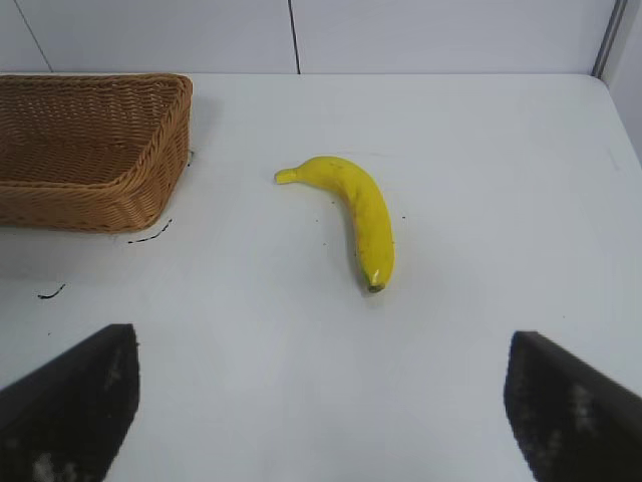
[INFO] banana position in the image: [352, 206]
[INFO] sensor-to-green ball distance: Not in frame
